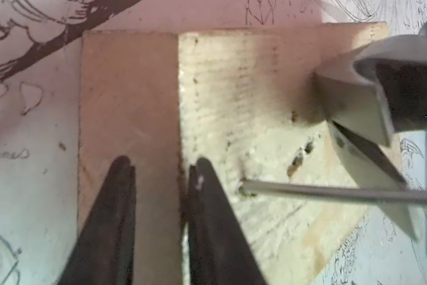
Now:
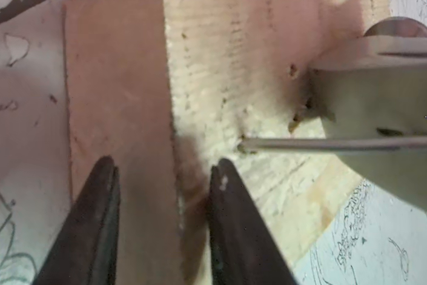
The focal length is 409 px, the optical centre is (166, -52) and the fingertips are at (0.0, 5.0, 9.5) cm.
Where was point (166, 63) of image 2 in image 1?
[178, 107]
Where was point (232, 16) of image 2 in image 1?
[240, 61]
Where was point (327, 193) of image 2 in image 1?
[321, 238]
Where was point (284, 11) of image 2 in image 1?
[289, 57]
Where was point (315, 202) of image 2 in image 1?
[309, 247]
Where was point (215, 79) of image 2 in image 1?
[222, 123]
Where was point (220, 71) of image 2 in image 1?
[226, 116]
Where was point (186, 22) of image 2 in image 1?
[197, 68]
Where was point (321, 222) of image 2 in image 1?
[314, 267]
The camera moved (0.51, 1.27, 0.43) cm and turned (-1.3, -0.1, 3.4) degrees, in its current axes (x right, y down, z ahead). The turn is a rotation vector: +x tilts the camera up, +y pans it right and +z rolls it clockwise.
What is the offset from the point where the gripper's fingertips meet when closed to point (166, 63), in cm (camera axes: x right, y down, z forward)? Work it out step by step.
Match in image 1: (178, 107)
Lens distortion: small, but non-square pixels can throw off triangulation
Estimated depth ≈ 9.3 cm
Right of the camera = (x − centre x) × depth ÷ focal length = (166 − 166) × 9.3 ÷ 409 = 0.0 cm
Down from the camera = (y − centre y) × depth ÷ focal length = (63 − (-52)) × 9.3 ÷ 409 = 2.6 cm
Offset = (right, down, depth) − fingertips = (0.0, 2.6, 9.3) − (0.0, 5.0, 9.5) = (0.0, -2.4, -0.2) cm
Would closing now pinch that exact spot? no
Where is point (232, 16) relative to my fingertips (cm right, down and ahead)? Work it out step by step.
Match in image 1: (240, 61)
Lens distortion: small, but non-square pixels can throw off triangulation
Estimated depth ≈ 11.5 cm
Right of the camera = (x − centre x) × depth ÷ focal length = (232 − 166) × 11.5 ÷ 409 = 1.9 cm
Down from the camera = (y − centre y) × depth ÷ focal length = (16 − (-52)) × 11.5 ÷ 409 = 1.9 cm
Offset = (right, down, depth) − fingertips = (1.9, 1.9, 11.5) − (0.0, 5.0, 9.5) = (1.9, -3.1, 2.0) cm
Would closing now pinch that exact spot? no
